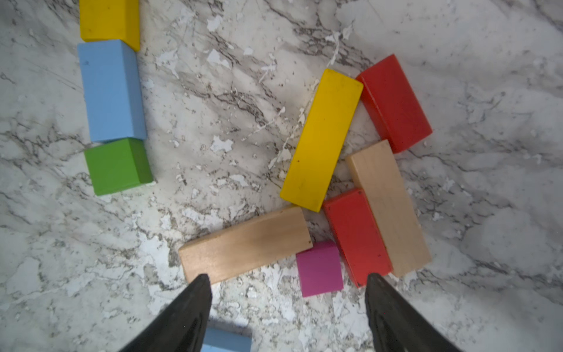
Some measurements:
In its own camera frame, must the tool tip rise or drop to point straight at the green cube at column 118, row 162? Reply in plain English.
To line up on the green cube at column 118, row 162, the camera view shows the gripper should go up.
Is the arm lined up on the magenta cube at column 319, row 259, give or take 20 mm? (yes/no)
no
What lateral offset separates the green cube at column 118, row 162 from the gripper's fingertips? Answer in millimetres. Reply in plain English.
The left/right displacement of the green cube at column 118, row 162 relative to the tool tip is 111 mm left.
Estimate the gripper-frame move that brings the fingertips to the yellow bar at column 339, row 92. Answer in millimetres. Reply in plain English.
The arm brings its fingertips to the yellow bar at column 339, row 92 by translating the gripper 38 mm right, 74 mm up and 86 mm forward.
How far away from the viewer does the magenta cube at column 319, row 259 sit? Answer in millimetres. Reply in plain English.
The camera is separated from the magenta cube at column 319, row 259 by 139 mm.
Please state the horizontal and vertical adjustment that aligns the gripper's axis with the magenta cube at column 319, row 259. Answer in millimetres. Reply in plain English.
In the gripper frame, pointing the fingers straight at the magenta cube at column 319, row 259 calls for a shift of 25 mm right and 24 mm down.
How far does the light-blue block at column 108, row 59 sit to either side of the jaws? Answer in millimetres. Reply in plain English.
Relative to the jaws, the side-to-side position of the light-blue block at column 108, row 59 is 116 mm left.
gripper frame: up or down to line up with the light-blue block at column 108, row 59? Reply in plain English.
For pointing at the light-blue block at column 108, row 59, the required vertical shift in the gripper's frame is up.
